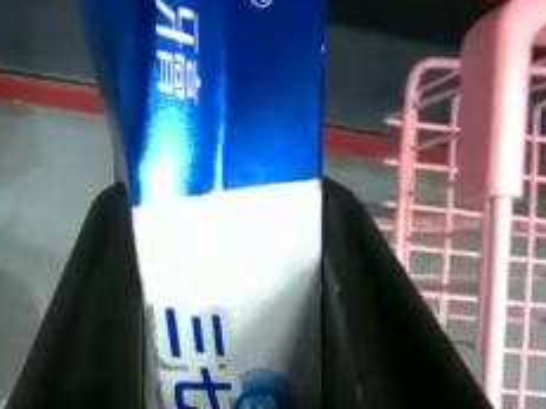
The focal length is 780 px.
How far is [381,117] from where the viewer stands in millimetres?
968

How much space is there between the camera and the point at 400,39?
975 millimetres

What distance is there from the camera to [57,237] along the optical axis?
93.8 centimetres

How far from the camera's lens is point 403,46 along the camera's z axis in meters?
0.98

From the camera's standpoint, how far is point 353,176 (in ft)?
3.44

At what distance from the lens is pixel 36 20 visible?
860 millimetres
